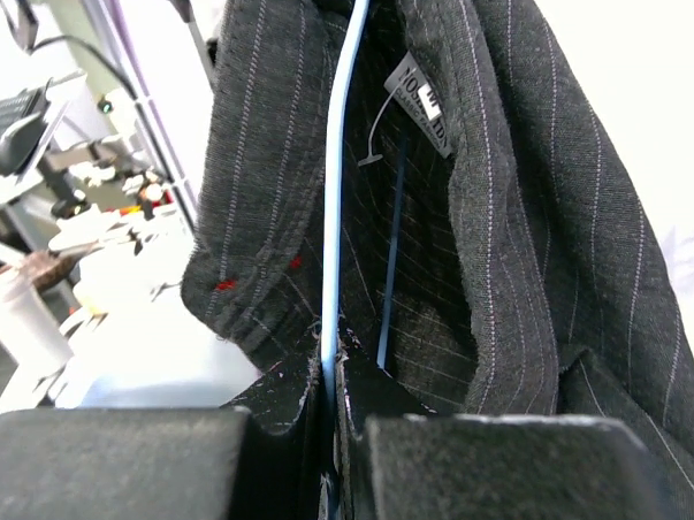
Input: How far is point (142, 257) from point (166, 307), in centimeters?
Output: About 13.2 centimeters apart.
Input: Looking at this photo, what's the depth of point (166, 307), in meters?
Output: 0.852 meters, roughly.
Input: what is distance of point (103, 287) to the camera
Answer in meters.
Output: Approximately 0.855 meters.
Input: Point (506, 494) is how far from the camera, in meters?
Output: I'd say 0.030 meters.
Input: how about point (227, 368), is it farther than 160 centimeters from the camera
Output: No.
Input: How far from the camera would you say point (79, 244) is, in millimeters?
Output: Depth: 1240 millimeters.
